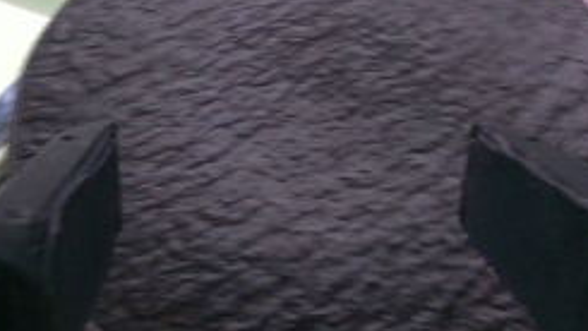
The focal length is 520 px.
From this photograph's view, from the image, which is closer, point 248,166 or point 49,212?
point 49,212

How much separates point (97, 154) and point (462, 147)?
12.9cm

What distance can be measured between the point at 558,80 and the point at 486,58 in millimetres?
25

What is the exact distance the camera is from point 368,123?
0.603ft

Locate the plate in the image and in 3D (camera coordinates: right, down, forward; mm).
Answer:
(339,123), at (16, -15, 184)

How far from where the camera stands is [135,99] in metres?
0.180

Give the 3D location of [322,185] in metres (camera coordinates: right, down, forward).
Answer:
(0.009, 0.006, 0.170)

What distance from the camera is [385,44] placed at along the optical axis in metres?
0.203

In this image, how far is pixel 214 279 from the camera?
0.482 feet

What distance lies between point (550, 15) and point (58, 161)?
0.187 metres

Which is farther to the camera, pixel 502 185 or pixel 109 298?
pixel 109 298

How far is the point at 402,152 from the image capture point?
17.7 cm

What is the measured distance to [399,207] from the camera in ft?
0.544

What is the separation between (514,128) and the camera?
0.181m

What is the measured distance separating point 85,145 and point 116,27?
124 mm

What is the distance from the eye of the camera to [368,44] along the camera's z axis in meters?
0.203

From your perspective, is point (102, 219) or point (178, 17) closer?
point (102, 219)

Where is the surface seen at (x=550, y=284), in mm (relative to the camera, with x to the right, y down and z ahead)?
(37, 17, 80)
